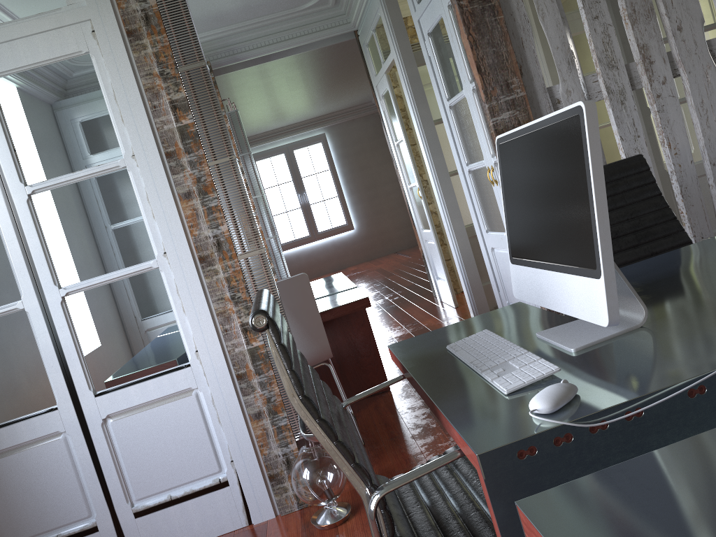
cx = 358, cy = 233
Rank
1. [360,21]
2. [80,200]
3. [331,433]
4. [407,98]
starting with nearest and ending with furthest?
[331,433] < [80,200] < [407,98] < [360,21]

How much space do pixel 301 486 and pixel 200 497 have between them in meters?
0.52

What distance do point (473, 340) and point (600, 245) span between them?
1.71 ft

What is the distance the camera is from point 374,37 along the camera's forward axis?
17.8ft

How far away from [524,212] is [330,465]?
54.4 inches

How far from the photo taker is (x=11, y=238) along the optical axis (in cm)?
247

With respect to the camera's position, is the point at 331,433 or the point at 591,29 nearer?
the point at 331,433

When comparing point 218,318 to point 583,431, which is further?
point 218,318

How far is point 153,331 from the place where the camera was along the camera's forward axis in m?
2.56

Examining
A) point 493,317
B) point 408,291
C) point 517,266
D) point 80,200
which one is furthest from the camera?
point 408,291

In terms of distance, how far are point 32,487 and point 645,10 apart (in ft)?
10.7

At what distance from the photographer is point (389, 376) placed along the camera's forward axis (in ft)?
13.5

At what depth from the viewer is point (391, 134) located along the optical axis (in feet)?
19.7

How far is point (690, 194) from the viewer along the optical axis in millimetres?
2722

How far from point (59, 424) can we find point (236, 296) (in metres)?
0.88

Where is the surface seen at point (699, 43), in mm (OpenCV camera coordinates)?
(1499, -838, 2718)

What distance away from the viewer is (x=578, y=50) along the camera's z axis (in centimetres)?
763

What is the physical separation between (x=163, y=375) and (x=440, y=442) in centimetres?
127

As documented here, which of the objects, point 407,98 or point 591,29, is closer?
point 591,29

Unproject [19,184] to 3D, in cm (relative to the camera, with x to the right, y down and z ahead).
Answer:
(-135, -20, 248)

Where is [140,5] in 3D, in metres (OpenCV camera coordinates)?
(-0.88, -0.92, 2.50)

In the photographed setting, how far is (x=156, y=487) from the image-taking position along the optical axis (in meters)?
2.56

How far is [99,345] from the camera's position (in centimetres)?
253
